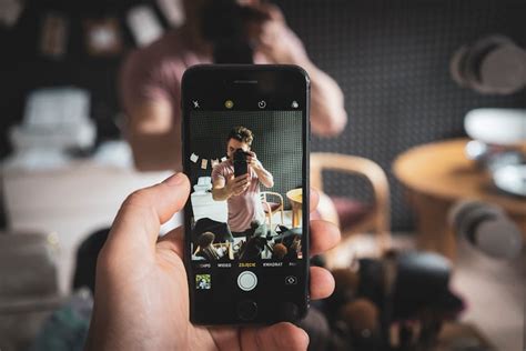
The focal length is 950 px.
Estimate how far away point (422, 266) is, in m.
0.720
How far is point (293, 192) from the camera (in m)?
0.503
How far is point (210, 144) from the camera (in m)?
0.501
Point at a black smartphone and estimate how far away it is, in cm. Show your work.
Pixel: (248, 204)
Edges: (243, 64), (248, 322)
Apparent span = sqrt((248 - 243)**2 + (322 - 64)**2) = 258 px
Physical span ~ 13.7 cm
Distance from the camera = focal length * physical span / apparent span = 950 * 13.7 / 258 = 50.4 cm
